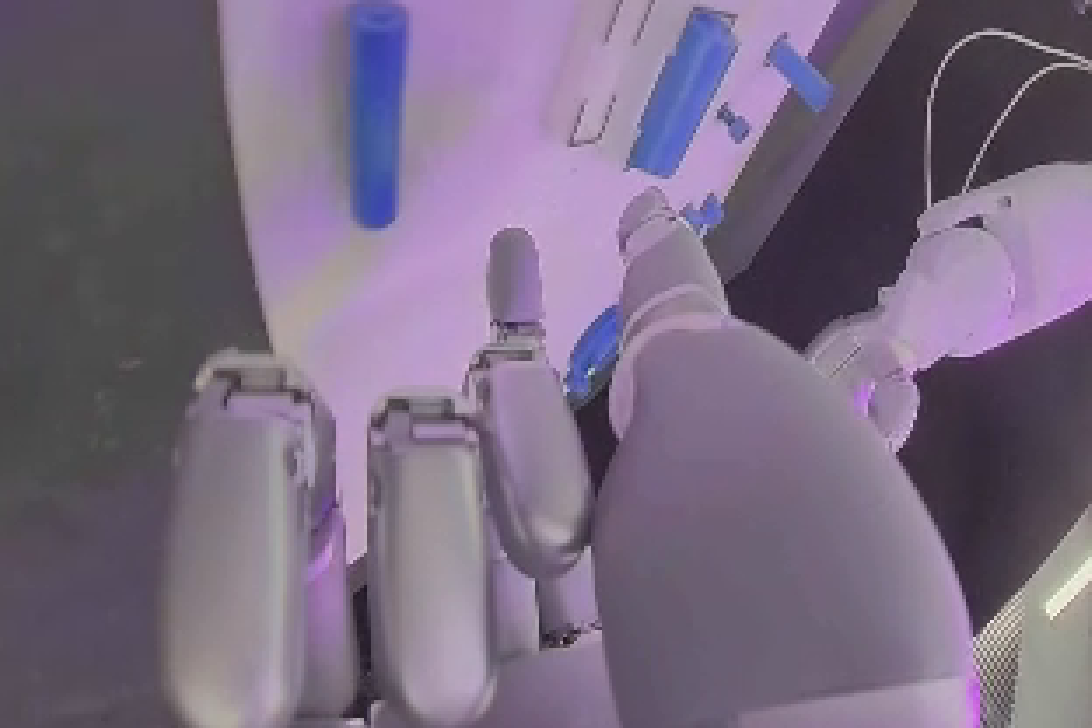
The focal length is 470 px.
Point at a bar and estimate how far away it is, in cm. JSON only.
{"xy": [680, 92], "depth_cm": 17.8}
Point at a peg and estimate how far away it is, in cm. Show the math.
Pixel: (376, 110)
Endpoints: (378, 1), (378, 229)
Size in the image = 229 - 1 = 228 px
Actual size ≈ 4.9 cm
Depth = focal length × actual size / size in the image = 470 × 4.9 / 228 = 10.1 cm
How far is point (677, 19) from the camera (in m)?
0.160
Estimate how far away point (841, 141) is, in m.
0.676
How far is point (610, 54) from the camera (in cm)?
15.6
